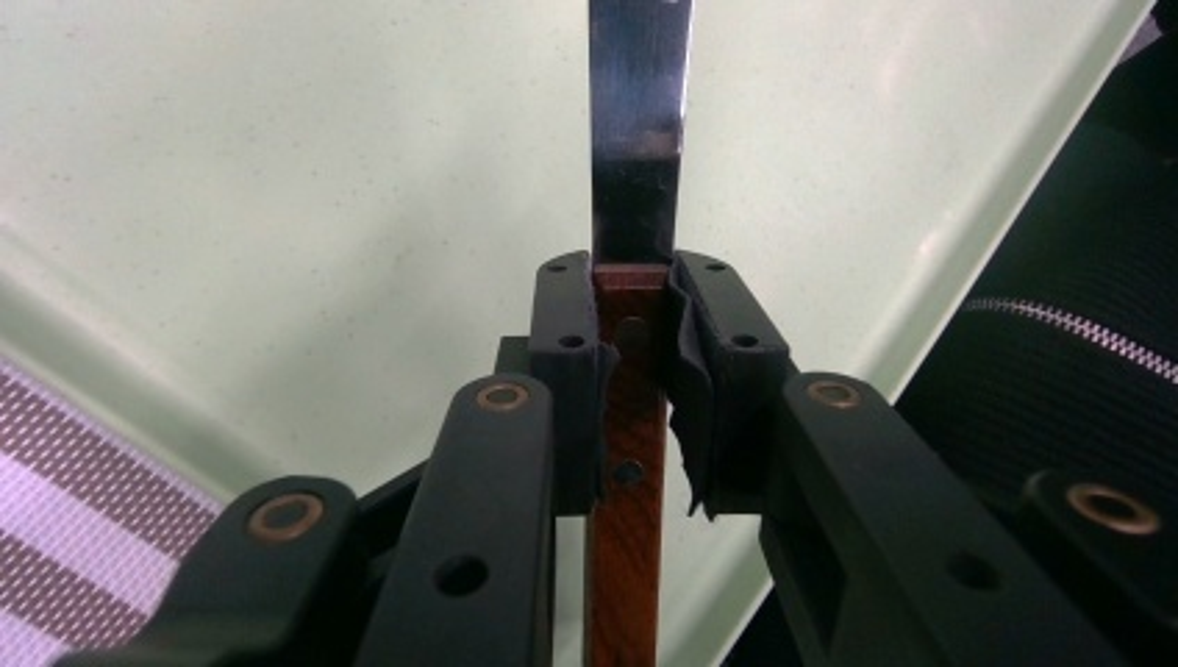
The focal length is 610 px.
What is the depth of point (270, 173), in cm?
12.7
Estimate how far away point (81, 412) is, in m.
0.119
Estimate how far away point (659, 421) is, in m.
0.101
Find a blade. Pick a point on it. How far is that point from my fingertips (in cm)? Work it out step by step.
Where the fingertips would meet: at (615, 307), depth ≈ 10.8 cm
Blade: at (640, 29), depth ≈ 8.0 cm
Ahead = object depth - fingertip depth = 8.0 - 10.8 = -2.8 cm
Right of the fingertips ≈ 0.2 cm
Down from the fingertips ≈ -3.6 cm
Straight-line distance = √(ahead² + right² + down²) = √((-2.8)² + 0.2² + (-3.6)²) = 4.6 cm
